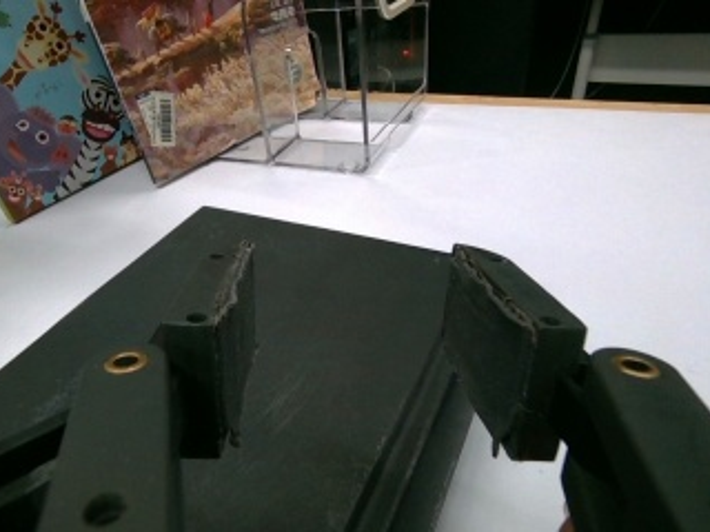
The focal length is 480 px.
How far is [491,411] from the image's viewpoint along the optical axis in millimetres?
87

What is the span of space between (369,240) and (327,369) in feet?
0.23

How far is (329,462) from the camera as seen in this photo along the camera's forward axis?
127 millimetres

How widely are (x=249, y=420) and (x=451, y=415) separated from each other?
59mm

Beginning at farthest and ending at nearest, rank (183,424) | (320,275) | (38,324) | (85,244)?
(85,244) > (38,324) > (320,275) > (183,424)

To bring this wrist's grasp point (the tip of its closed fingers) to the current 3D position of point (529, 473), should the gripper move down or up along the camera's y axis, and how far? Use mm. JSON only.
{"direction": "down", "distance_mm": 61}

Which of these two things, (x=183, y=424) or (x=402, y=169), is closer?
(x=183, y=424)

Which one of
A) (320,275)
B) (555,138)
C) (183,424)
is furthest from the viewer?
(555,138)

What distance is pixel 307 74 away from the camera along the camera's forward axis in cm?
41.5

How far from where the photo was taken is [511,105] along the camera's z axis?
1.390ft

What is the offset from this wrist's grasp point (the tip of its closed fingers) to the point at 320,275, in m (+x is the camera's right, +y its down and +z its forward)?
(-0.013, -0.003, 0.078)

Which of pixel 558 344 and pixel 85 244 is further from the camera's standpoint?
pixel 85 244

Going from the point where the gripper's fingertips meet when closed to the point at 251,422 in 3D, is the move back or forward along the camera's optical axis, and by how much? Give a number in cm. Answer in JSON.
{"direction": "forward", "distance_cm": 2.6}

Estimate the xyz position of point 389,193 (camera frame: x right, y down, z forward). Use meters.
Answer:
(0.021, -0.047, 0.316)

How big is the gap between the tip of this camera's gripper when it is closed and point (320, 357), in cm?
5.1

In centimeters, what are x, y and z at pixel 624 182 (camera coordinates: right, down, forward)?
(16.1, -5.0, 30.5)

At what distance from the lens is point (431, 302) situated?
0.17 m

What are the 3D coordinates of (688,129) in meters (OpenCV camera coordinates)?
(0.232, -0.096, 0.357)

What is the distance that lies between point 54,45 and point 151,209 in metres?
0.14

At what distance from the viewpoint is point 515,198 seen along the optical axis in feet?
0.98

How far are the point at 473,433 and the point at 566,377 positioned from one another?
4.24 inches

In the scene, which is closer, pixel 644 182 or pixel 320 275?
pixel 320 275

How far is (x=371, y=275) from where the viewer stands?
188 millimetres

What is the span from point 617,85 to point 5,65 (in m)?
1.91

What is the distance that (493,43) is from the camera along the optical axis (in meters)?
1.53

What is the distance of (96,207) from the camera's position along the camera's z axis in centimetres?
33.5
